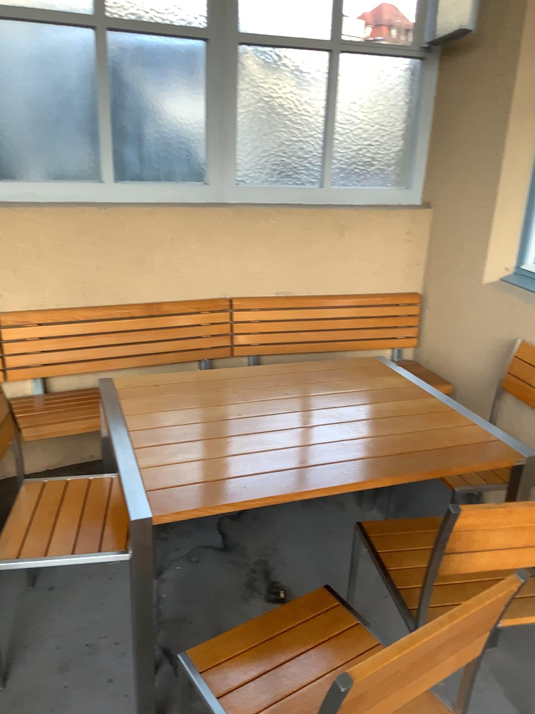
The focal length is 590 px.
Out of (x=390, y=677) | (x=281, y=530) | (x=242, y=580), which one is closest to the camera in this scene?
(x=390, y=677)

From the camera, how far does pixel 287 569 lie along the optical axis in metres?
2.31

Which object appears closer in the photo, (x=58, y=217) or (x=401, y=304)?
(x=58, y=217)

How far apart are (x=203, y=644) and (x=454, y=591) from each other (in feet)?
2.23

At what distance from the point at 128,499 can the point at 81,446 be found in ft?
3.85

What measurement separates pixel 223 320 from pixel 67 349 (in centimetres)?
77

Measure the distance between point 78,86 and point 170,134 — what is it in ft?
1.50

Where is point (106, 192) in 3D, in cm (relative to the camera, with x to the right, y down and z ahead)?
(-74, -72, 271)

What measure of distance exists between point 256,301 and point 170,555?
1.33 metres

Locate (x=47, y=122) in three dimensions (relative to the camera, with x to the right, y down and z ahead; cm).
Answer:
(-98, -101, 264)

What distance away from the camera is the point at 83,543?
5.58ft

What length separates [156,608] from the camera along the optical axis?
208cm

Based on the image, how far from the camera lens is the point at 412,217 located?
3.21 metres

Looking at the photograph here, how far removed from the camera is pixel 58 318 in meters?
2.69

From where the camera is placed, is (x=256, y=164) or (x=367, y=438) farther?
(x=256, y=164)

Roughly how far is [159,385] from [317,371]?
0.62 m

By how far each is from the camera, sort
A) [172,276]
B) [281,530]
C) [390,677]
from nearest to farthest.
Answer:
[390,677]
[281,530]
[172,276]

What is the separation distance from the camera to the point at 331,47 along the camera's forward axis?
9.59 feet

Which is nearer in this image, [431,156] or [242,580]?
[242,580]

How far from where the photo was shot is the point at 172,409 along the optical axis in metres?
1.93

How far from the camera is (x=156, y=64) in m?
2.75

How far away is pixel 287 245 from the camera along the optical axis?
10.0 feet

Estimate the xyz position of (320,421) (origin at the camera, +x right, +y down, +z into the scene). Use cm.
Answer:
(17, 23, 190)
